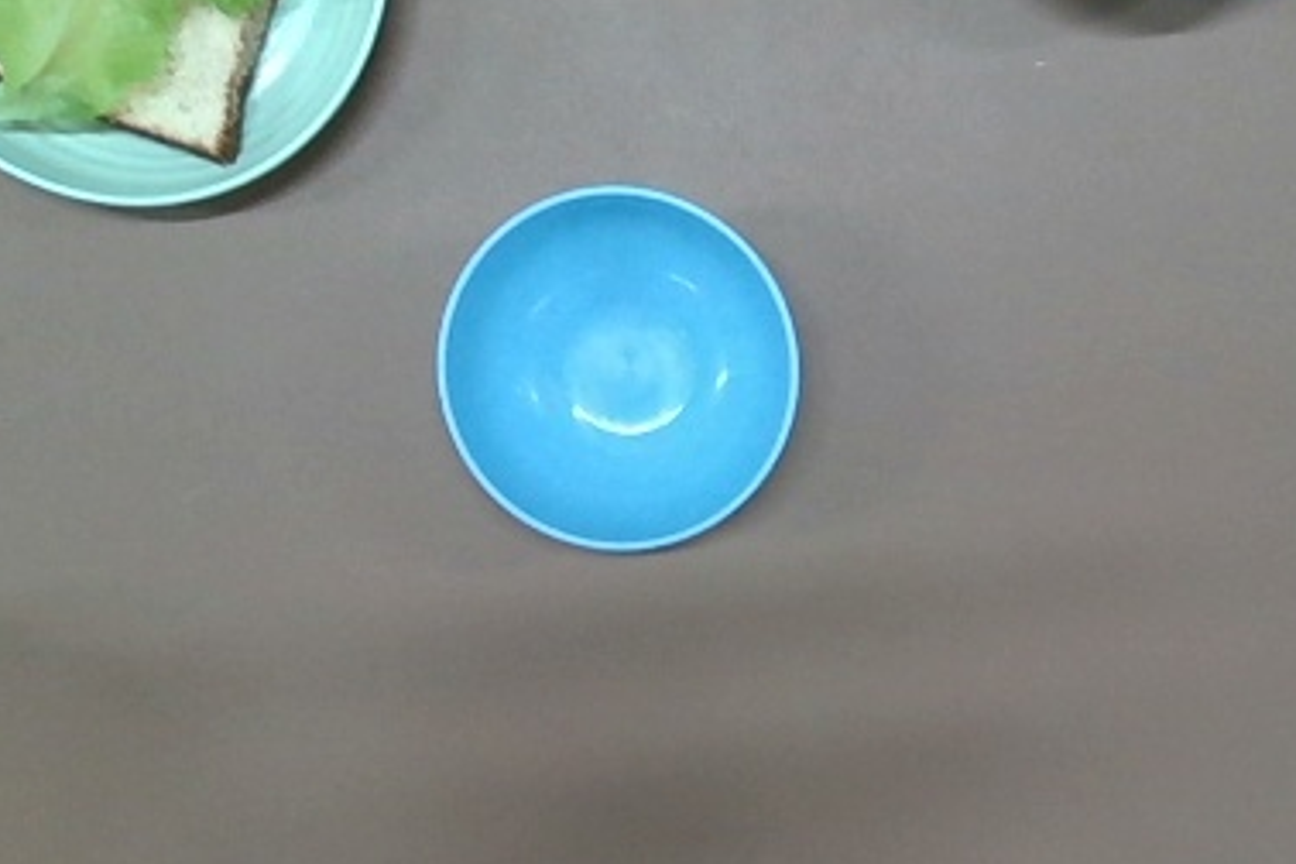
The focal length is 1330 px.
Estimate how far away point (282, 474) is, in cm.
54.9
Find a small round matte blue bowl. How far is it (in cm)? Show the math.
Pixel: (615, 344)
Opposite edges: (618, 186), (618, 550)
Size in pixels = 550 − 186 = 364 px
Actual size ≈ 13.7 cm
Distance = focal length × actual size ÷ size in pixels = 1330 × 13.7 ÷ 364 = 50.1 cm
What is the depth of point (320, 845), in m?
0.581
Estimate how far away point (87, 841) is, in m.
0.577
